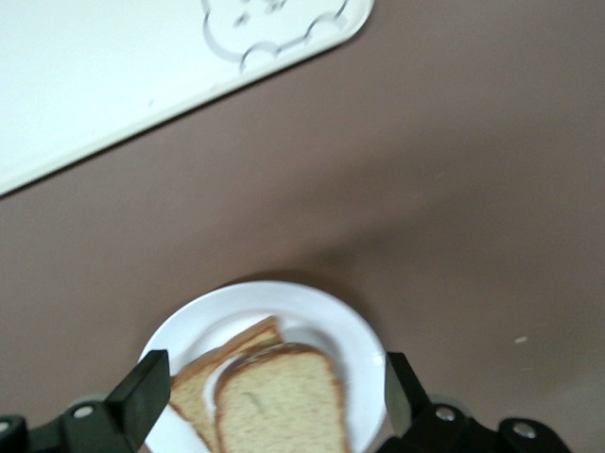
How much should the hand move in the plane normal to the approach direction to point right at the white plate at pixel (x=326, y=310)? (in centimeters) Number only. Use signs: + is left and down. (-3.1, 2.9)
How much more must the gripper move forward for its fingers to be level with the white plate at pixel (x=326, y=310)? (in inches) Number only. 5.9
